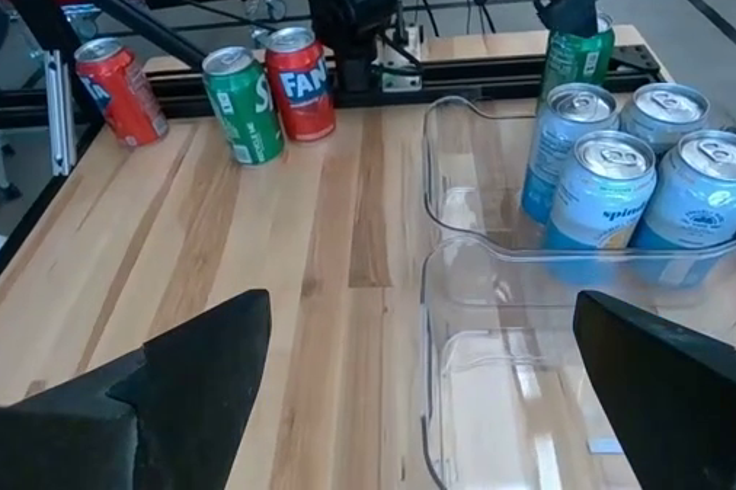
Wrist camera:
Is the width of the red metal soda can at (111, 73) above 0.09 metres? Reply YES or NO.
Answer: NO.
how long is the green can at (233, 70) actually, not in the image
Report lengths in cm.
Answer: 13.0 centimetres.
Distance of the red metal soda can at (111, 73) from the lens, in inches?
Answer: 21.2 inches.
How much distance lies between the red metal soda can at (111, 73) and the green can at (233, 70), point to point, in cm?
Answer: 17.4 centimetres.
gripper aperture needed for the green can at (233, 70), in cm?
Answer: 6.1 centimetres.
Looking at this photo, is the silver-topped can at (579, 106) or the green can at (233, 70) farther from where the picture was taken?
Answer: The green can.
